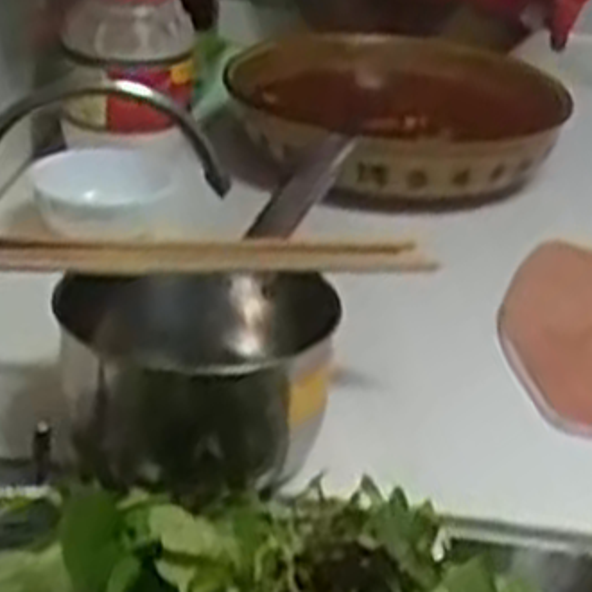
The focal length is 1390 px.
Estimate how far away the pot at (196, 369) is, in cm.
81.2
